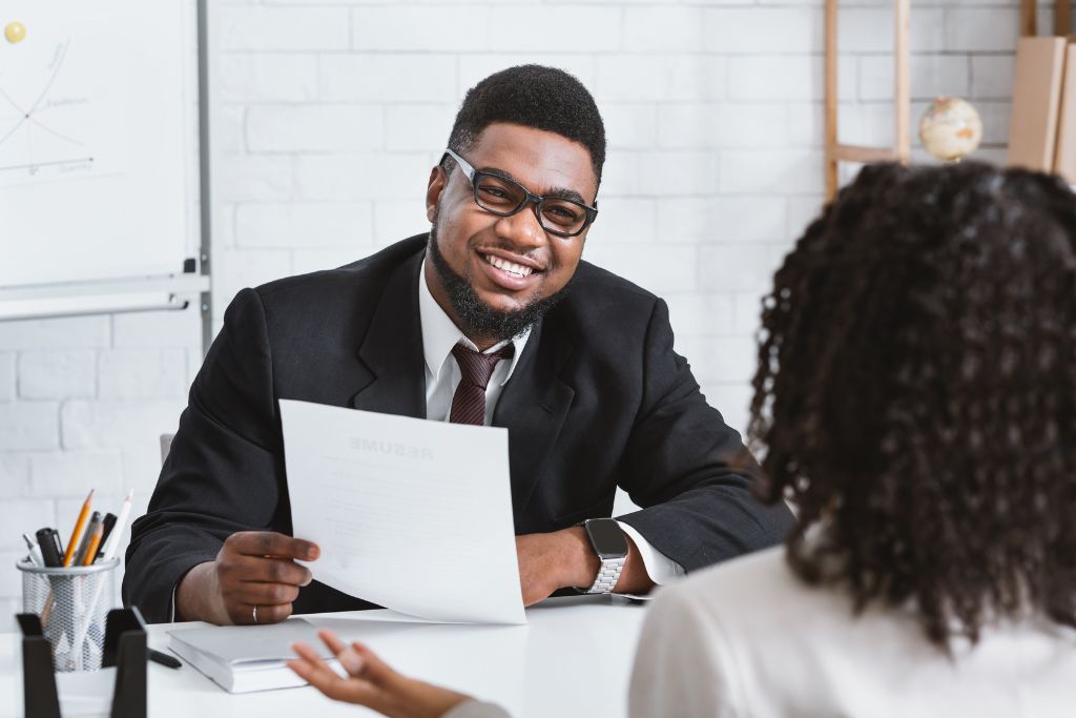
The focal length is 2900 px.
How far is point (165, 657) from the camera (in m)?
2.74
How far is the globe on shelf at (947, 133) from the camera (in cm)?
374.0
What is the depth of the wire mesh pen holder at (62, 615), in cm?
270.9
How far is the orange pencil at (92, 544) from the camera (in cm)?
273.1
